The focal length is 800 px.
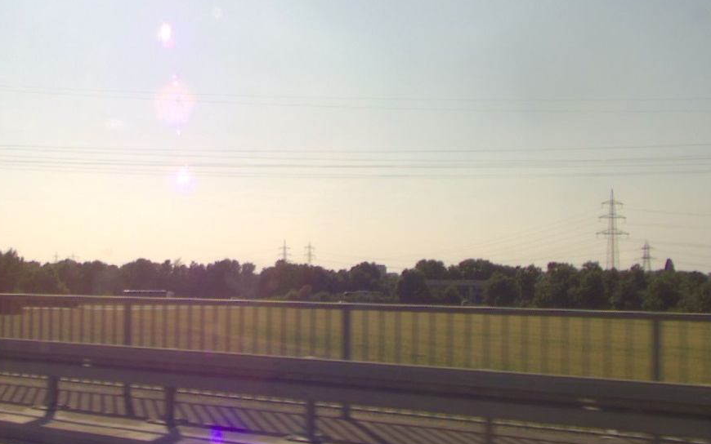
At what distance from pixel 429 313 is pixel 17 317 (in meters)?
4.71

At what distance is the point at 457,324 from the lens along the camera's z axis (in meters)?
6.80

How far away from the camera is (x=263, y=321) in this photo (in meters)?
7.52

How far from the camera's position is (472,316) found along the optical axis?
22.5ft

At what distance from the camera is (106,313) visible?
8.01 m

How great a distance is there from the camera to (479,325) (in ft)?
22.5

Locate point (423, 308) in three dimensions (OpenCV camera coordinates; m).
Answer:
(0.55, 0.71, 7.06)

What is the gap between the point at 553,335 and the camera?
21.3 ft

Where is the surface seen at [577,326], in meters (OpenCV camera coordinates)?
(1.65, 0.79, 6.62)

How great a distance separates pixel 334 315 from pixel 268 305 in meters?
0.64

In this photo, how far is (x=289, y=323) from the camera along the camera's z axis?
7.38 metres

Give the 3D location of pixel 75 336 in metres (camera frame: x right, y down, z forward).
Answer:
(-3.00, 1.20, 8.25)

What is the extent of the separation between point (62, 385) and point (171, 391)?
1318 millimetres

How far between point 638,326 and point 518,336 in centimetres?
85

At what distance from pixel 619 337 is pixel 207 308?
359cm

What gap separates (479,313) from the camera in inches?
269

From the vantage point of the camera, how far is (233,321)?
758 cm
